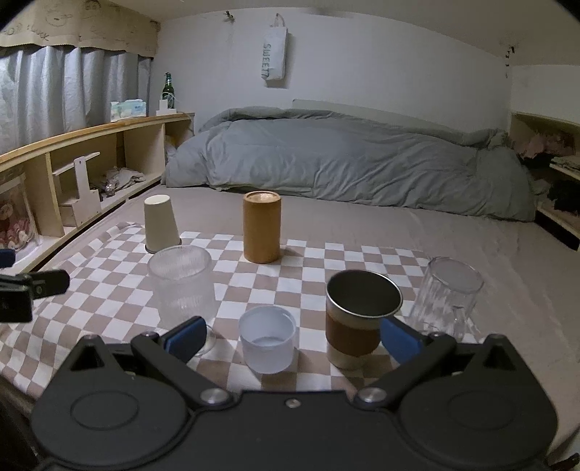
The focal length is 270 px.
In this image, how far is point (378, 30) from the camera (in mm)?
1056

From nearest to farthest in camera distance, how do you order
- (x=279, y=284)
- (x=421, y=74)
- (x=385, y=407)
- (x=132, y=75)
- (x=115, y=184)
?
(x=385, y=407) < (x=279, y=284) < (x=115, y=184) < (x=132, y=75) < (x=421, y=74)

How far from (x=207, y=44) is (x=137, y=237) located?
1276 mm

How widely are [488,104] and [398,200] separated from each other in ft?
3.364

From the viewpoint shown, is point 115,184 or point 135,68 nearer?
point 115,184

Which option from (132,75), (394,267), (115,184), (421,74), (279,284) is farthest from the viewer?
(421,74)

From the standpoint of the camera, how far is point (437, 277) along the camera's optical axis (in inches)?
10.43

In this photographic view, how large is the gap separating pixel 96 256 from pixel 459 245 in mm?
1049

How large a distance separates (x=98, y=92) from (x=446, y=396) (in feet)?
4.902

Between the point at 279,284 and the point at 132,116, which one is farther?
the point at 132,116

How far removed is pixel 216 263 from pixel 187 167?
745 mm

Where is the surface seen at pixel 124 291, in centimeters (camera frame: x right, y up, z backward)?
(-29.2, -6.9, -39.1)

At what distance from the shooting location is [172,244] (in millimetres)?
525

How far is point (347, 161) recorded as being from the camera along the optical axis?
1.100m

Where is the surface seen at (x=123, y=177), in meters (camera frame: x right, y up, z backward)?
(-0.716, 0.306, -0.928)

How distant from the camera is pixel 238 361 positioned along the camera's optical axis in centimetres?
30.8

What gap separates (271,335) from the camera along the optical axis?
1.055 ft

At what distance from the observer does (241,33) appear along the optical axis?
1101 mm

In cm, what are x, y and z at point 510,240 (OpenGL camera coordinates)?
(89.3, 4.4, -86.2)

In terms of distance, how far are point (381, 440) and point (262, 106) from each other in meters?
1.533

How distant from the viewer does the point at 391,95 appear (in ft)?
4.073

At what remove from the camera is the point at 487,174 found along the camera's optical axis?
44.36 inches

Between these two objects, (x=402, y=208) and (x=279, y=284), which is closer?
(x=279, y=284)
